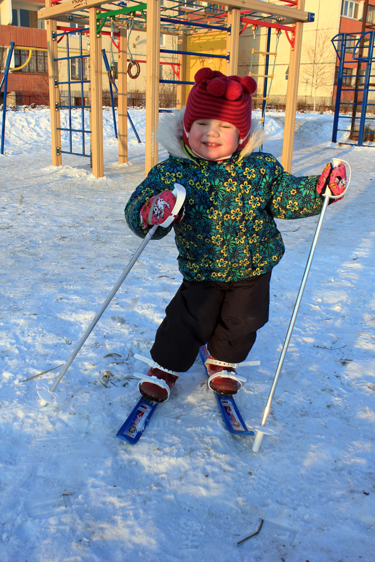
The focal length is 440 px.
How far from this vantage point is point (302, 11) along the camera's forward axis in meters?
6.55

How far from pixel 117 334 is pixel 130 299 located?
0.45m

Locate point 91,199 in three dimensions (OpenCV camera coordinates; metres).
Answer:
(-1.25, -1.06, 5.71)

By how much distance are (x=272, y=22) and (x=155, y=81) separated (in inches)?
113

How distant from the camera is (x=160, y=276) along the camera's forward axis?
328 centimetres

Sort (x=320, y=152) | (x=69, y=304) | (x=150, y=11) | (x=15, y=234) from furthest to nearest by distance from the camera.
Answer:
(x=320, y=152) > (x=150, y=11) > (x=15, y=234) > (x=69, y=304)

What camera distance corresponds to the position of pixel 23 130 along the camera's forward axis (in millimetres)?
11391

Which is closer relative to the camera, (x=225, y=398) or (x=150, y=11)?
(x=225, y=398)

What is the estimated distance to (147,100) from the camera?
217 inches

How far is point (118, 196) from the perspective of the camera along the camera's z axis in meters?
5.88

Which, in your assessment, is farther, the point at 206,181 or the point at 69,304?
the point at 69,304

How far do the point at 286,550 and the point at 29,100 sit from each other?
2204 cm

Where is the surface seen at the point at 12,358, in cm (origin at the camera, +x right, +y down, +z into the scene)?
(-85, 38, 214)

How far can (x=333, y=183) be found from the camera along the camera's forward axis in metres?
1.69

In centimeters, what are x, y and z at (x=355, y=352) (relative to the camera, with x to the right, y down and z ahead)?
(90, 38, 235)

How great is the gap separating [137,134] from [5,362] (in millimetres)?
8997

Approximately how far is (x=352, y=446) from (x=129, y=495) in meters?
0.87

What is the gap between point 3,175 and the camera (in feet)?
22.8

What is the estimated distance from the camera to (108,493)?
1.45 meters

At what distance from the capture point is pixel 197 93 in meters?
1.73

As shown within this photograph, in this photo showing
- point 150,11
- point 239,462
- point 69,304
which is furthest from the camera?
point 150,11

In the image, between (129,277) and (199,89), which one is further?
(129,277)

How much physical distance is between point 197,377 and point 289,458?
65 centimetres
